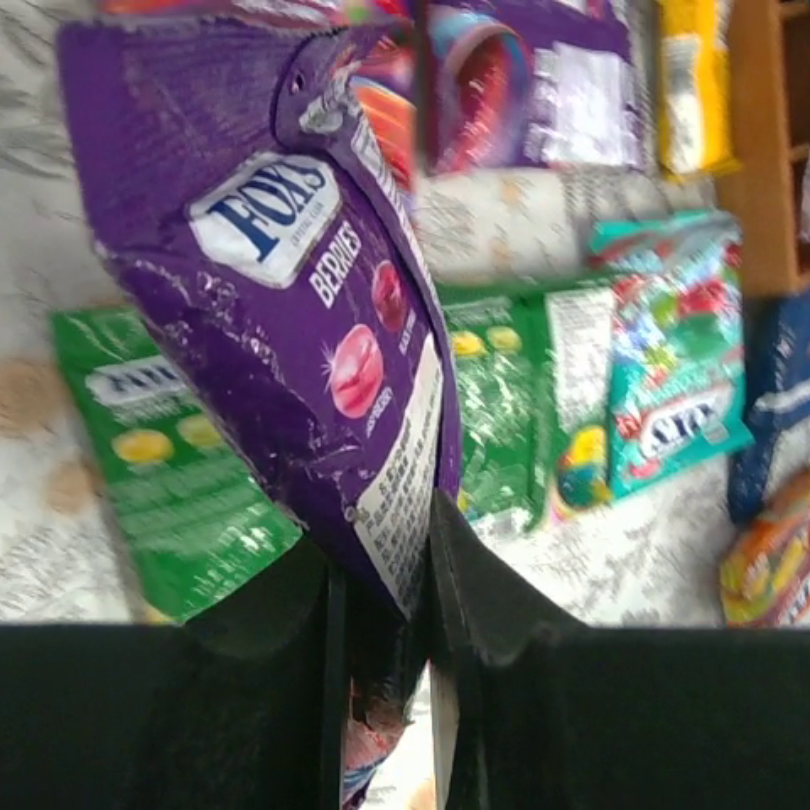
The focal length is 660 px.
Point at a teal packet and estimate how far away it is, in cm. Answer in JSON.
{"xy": [679, 338], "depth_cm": 41.0}
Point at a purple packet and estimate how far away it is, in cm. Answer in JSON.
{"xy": [243, 206], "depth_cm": 7.7}
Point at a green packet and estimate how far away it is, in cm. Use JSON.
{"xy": [198, 523], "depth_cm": 25.4}
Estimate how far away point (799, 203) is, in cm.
44.6
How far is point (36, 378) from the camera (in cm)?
24.2
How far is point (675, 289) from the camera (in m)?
0.403
